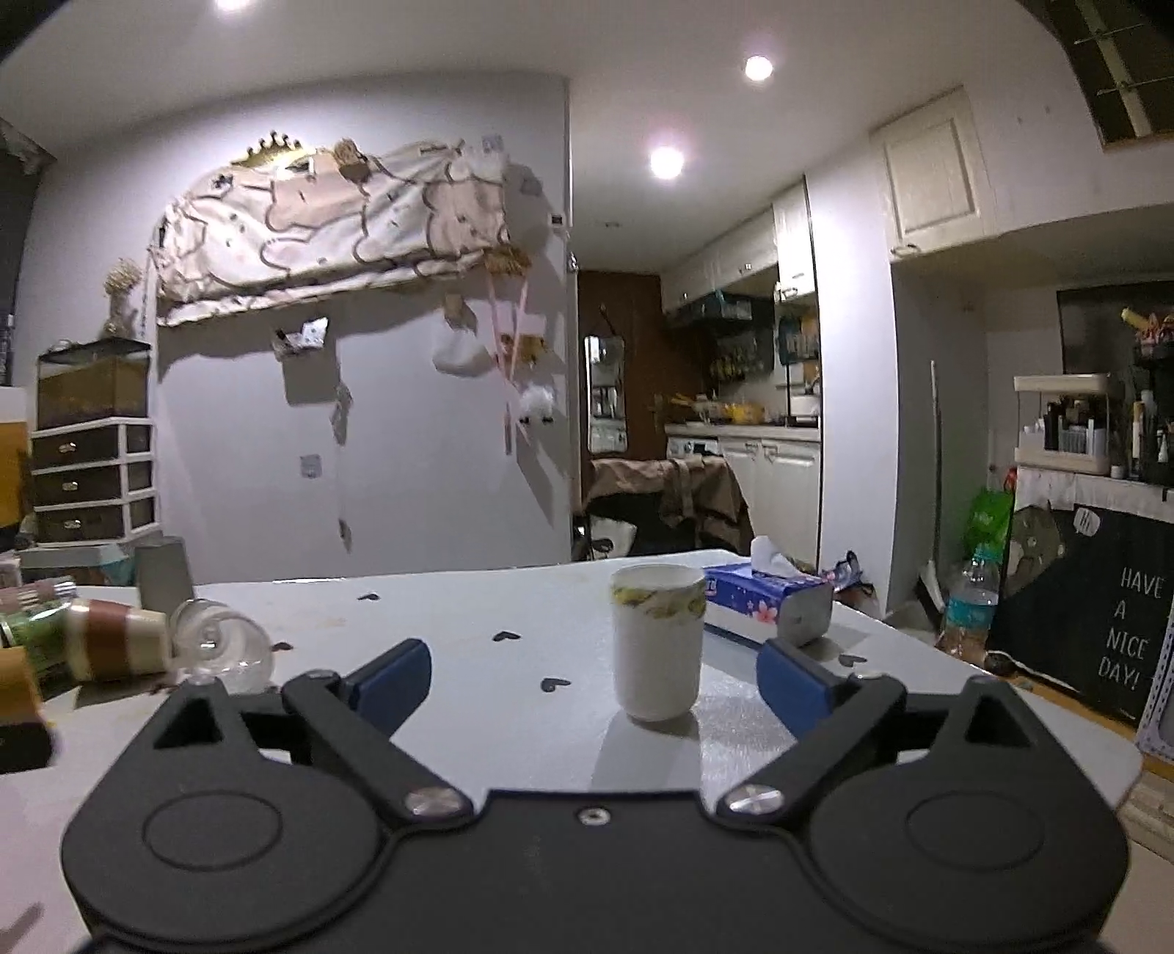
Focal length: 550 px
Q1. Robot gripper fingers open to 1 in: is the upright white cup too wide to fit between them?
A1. Yes

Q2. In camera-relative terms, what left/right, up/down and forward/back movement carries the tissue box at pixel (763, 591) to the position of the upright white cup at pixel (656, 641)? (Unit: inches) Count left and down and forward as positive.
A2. 4.2, 0.5, -4.5

